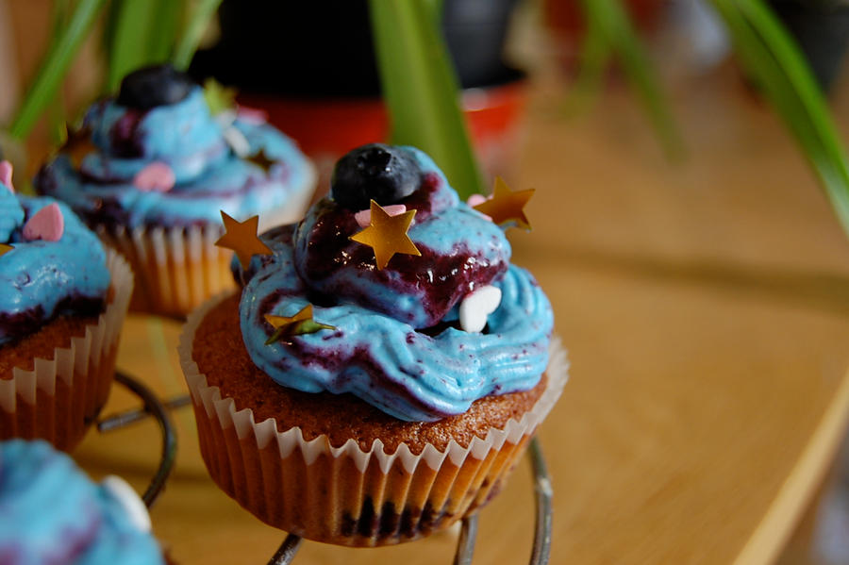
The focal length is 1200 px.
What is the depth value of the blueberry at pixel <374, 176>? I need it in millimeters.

213 mm

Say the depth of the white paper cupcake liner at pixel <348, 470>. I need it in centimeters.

21.4 cm

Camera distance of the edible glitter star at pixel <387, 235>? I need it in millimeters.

207 mm

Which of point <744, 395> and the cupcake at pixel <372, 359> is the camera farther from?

point <744, 395>

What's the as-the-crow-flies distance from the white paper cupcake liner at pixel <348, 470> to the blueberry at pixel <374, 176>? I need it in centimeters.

5.2 cm

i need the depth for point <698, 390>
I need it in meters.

0.316 m

